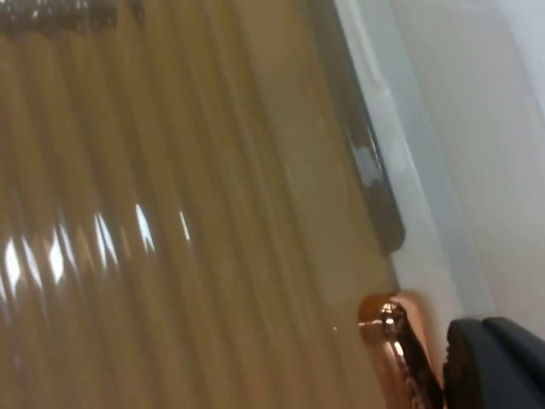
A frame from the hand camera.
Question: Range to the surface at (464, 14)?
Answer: 217 mm

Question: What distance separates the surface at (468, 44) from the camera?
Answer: 211 mm

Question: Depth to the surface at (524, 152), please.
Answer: 218 mm

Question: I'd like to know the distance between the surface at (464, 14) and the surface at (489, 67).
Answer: 24 mm

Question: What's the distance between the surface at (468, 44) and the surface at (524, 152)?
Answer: 50 mm

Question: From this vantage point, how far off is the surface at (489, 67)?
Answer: 216 mm

